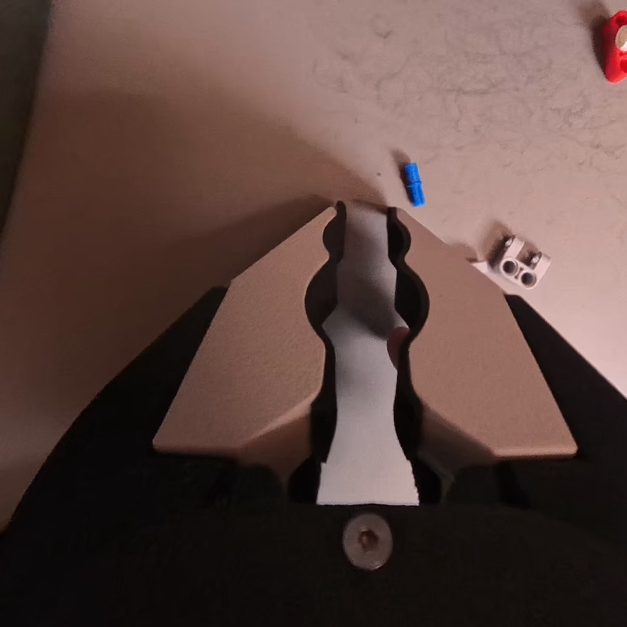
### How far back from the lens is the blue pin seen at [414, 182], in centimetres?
I'd say 14.4 cm.

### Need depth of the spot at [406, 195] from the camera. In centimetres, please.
The depth is 14.9 cm.

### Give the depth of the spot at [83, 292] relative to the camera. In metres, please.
It's roughly 0.168 m from the lens.

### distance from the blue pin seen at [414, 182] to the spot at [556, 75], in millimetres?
Approximately 69 mm.

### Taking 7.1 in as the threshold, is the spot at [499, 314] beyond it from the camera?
no

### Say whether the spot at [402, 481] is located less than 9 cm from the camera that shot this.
no

